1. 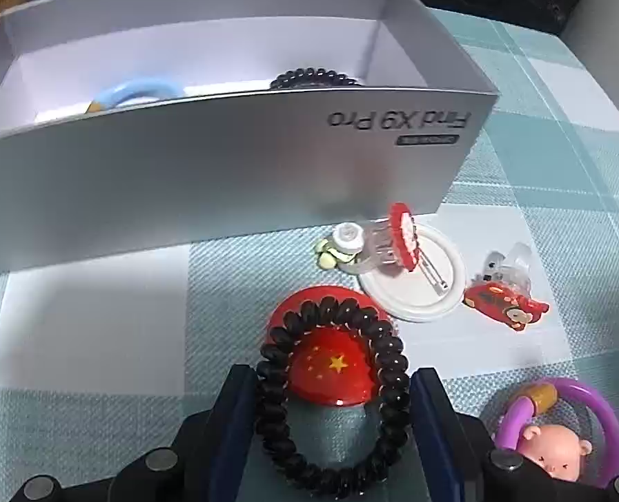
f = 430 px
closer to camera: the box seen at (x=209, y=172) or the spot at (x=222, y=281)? The box seen at (x=209, y=172).
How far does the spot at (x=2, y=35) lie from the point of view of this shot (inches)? 5 inches.
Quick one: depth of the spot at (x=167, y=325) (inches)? 5 inches.
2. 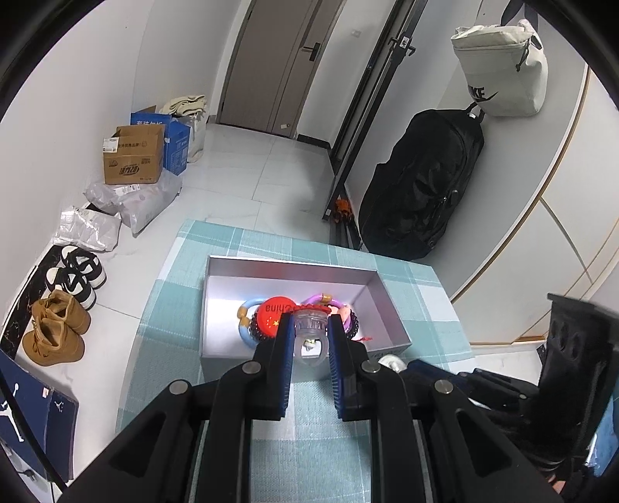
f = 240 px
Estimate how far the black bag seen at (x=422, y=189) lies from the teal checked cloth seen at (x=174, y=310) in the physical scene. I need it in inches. 21 inches.
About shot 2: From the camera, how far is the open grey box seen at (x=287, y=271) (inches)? 9 inches.
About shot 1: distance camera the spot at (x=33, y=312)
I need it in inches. 5 inches.
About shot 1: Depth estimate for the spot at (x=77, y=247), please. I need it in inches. 5 inches.
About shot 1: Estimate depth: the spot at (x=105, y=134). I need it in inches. 4 inches.
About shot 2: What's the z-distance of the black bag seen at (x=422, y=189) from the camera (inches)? 19 inches.
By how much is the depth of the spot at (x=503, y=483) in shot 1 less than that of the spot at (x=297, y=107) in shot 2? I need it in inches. 77 inches.
